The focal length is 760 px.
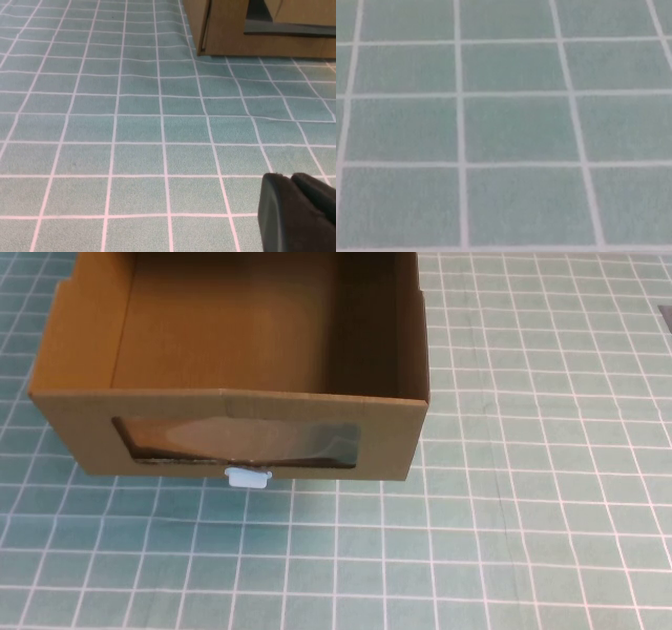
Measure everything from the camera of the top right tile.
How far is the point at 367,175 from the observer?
0.973ft

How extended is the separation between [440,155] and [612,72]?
0.091 metres

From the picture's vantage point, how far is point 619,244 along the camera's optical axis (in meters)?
0.278

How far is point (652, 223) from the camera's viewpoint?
0.285 meters

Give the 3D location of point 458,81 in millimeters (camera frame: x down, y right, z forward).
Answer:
(-20, -20, 338)

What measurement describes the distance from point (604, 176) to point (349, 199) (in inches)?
3.85

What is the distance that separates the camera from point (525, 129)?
0.318m

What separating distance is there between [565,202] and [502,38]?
0.335ft

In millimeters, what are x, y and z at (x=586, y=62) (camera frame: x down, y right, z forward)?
(-29, 37, 350)

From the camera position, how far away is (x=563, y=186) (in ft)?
0.973

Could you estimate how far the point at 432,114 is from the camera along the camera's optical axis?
0.323 metres

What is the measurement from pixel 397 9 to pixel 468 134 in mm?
96

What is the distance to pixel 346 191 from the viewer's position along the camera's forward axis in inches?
11.44

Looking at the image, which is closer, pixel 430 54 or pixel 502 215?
pixel 502 215

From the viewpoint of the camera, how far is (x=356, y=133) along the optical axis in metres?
0.313

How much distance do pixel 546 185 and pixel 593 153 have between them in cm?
2.6

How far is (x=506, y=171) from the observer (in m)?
0.301

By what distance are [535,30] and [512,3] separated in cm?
2.4

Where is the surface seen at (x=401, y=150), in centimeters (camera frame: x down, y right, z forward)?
(1.0, -4.1, 30.7)
